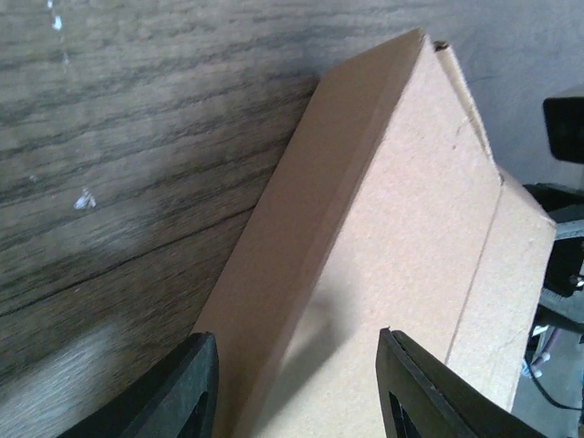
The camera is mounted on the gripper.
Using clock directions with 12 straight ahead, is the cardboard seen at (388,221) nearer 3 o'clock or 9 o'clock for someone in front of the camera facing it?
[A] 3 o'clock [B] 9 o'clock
[B]

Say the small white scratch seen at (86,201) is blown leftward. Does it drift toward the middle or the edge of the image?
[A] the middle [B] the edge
[B]

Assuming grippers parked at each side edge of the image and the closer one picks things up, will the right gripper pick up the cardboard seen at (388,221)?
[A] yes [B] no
[A]

